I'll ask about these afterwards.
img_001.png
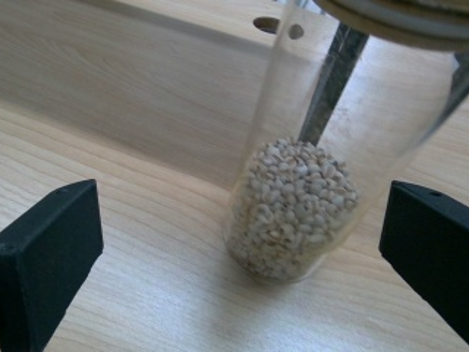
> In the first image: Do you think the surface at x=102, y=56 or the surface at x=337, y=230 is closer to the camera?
the surface at x=337, y=230
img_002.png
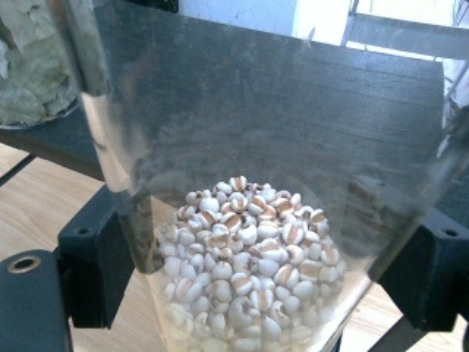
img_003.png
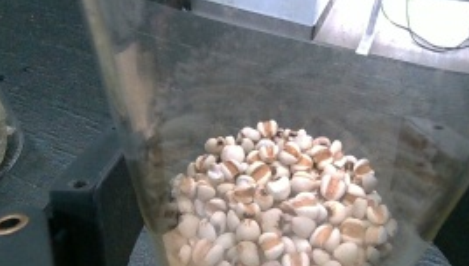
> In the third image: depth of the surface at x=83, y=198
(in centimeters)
6.7 cm
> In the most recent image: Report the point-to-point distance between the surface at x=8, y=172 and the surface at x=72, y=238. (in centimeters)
13.1 cm
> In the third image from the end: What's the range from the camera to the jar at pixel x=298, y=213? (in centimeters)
14.5 cm
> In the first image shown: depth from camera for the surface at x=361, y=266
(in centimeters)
20.2 cm
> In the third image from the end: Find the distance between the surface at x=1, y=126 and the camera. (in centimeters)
22.2 cm
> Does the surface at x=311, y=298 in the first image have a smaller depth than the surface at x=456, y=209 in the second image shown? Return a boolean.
false
